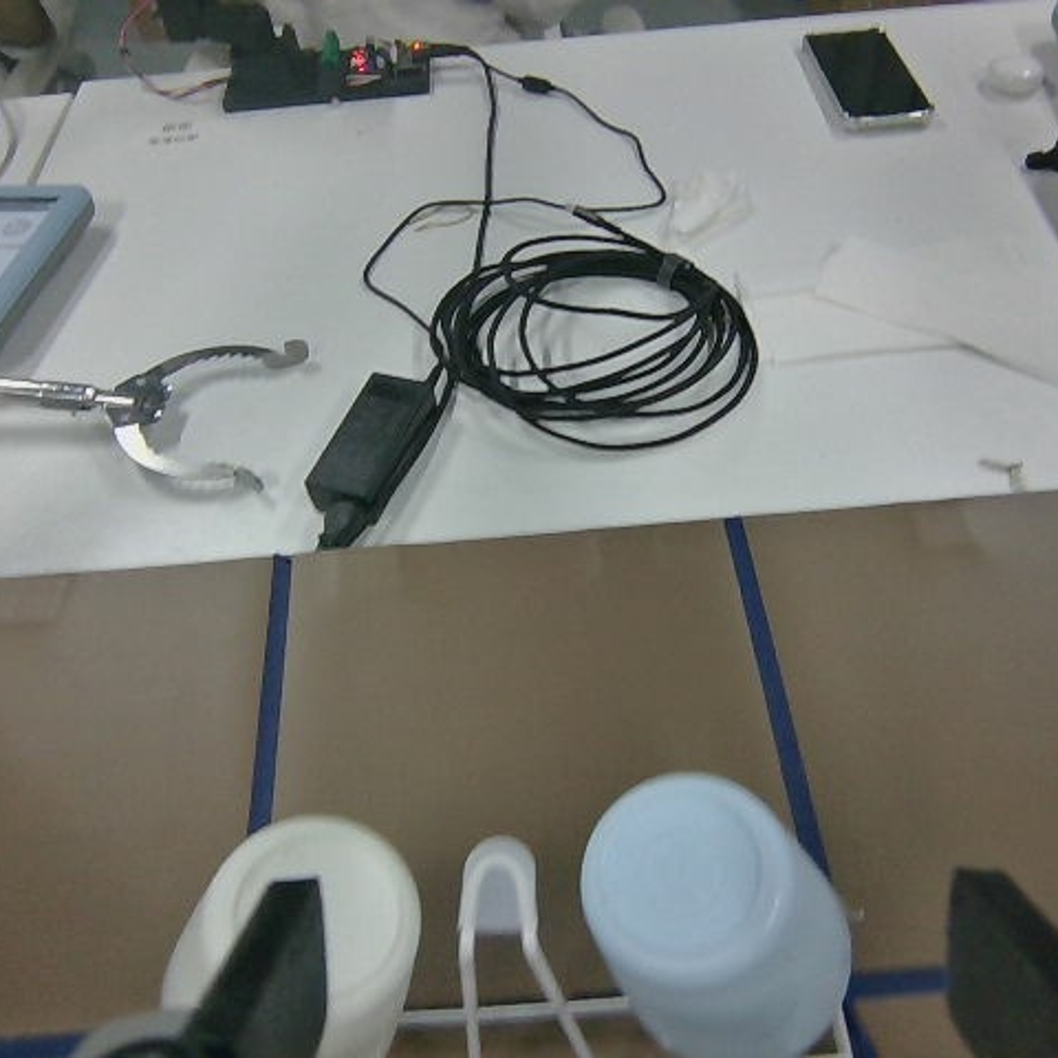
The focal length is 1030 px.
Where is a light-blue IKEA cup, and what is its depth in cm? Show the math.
Location: (715, 920)
Edges: (618, 979), (813, 864)
Size in the image = √((813 − 618)² + (979 − 864)²) = 226 px
Actual size ≈ 6.1 cm
Depth = focal length × actual size ÷ size in the image = 1030 × 6.1 ÷ 226 = 27.8 cm
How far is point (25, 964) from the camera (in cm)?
42.1
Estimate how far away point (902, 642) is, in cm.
48.5
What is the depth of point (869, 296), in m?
0.747
